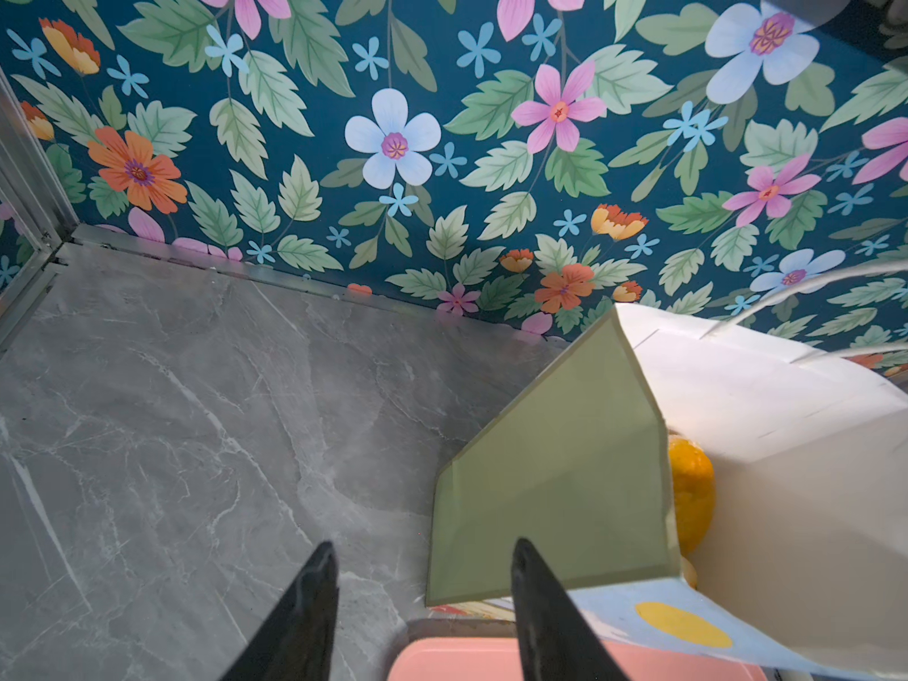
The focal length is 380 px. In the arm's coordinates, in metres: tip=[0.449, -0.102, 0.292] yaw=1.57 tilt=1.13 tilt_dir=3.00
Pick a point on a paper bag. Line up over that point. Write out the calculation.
Paper bag: pixel (844, 554)
Where the gripper would land: (322, 626)
Gap right in the image ≈ 0.291 m
Gap up in the image ≈ 0.027 m
Image right, in the arm's axes = (cos(yaw), sin(yaw)) = (cos(1.57), sin(1.57)) = (0.001, 1.000)
Image up, in the arm's axes = (-sin(yaw), cos(yaw)) = (-1.000, 0.001)
Move = gap right × image right + gap up × image up = 0.291 × (0.001, 1.000) + 0.027 × (-1.000, 0.001) = (-0.027, 0.291) m
New position = tip + move = (0.449, -0.102) + (-0.027, 0.291) = (0.422, 0.189) m
Length of the move = √((-0.027)² + 0.291²) = 0.292 m
Lined up to begin with (within 0.02 m)? 0.292 ≥ 0.02, so no
